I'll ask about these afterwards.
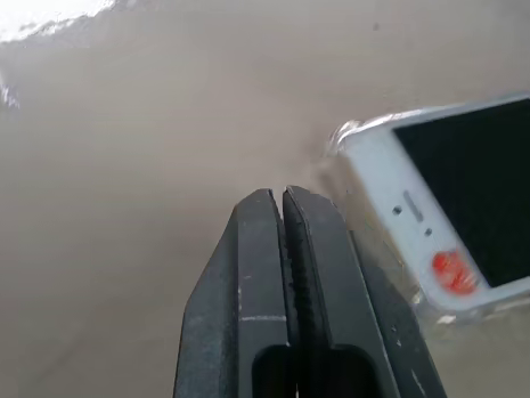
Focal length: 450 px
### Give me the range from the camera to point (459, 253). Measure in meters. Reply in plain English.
It's 0.121m away.

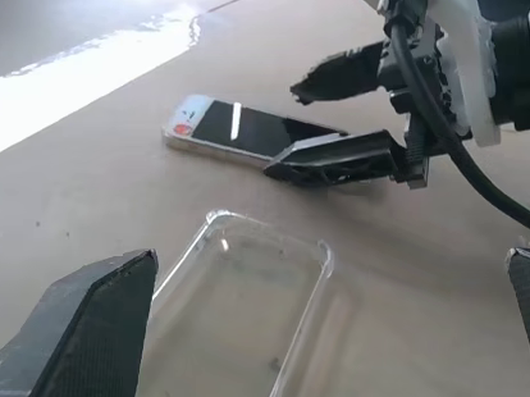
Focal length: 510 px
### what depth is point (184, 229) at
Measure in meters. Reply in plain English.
It's about 0.233m away.

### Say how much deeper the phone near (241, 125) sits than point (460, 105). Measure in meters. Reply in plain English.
The gap is 0.076m.

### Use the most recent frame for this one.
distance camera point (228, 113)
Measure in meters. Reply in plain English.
Roughly 0.319m from the viewpoint.

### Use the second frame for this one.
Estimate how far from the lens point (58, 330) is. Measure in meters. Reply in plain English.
0.066m.

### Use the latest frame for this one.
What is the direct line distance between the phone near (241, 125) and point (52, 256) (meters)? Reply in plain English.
They're about 0.140m apart.

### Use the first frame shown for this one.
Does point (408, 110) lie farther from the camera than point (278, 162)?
Yep

